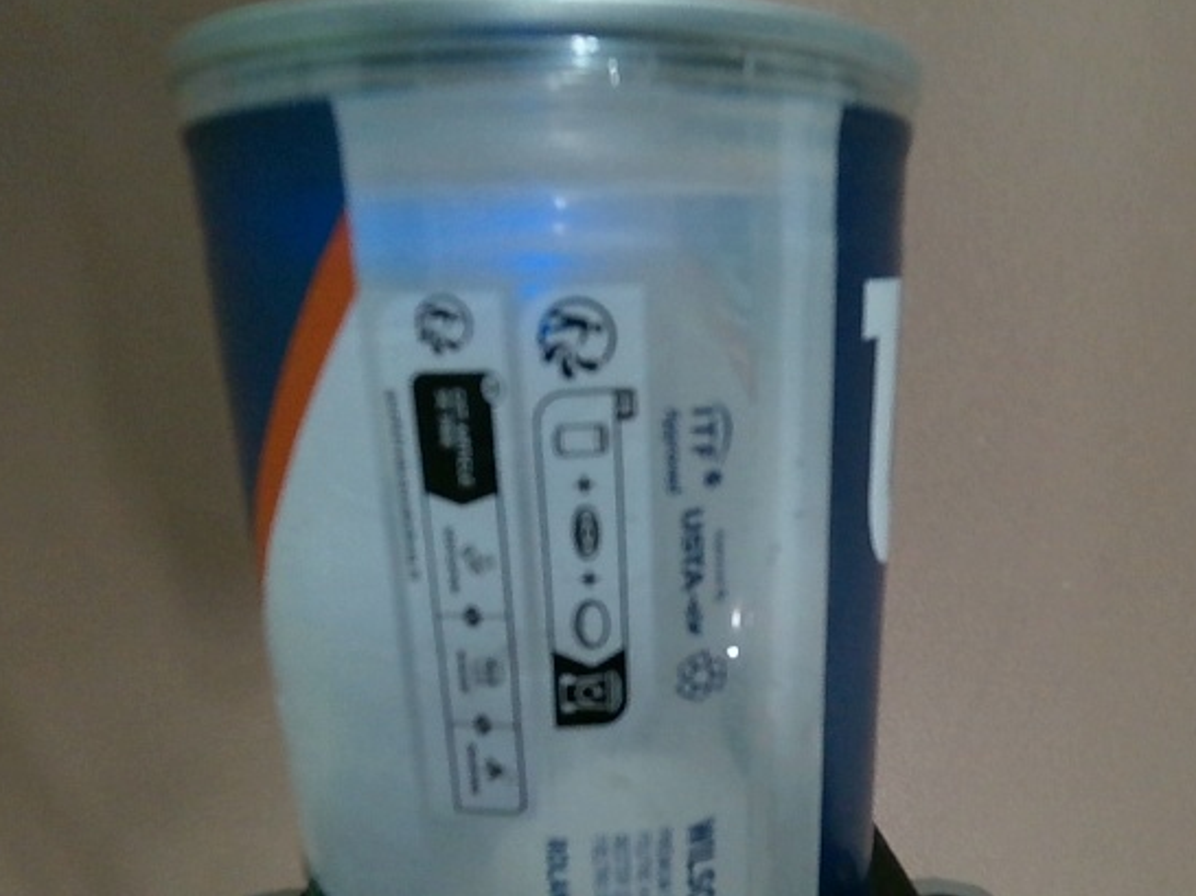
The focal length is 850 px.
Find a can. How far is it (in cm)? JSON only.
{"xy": [553, 248], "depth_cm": 6.9}
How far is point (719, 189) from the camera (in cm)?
7.2
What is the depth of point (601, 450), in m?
0.073
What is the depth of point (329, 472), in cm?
7.5
